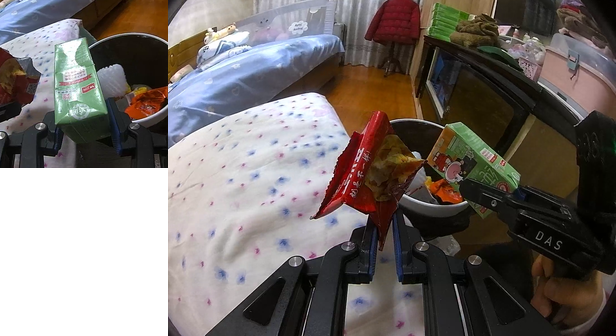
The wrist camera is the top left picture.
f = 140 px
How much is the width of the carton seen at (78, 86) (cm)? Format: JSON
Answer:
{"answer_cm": 3.2}
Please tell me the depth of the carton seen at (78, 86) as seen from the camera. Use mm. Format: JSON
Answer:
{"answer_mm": 91}
